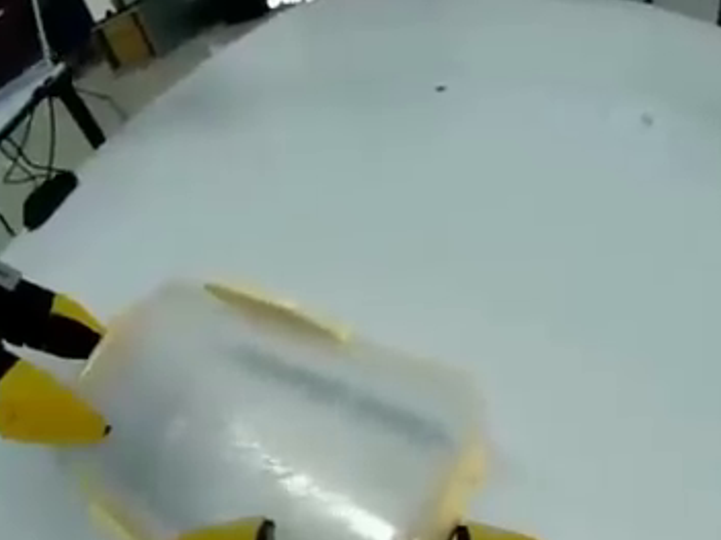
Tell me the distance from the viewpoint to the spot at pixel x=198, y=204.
373 mm
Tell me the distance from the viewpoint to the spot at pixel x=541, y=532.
153 mm
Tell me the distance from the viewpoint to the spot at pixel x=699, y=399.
170 mm
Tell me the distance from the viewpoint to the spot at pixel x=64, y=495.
208 mm
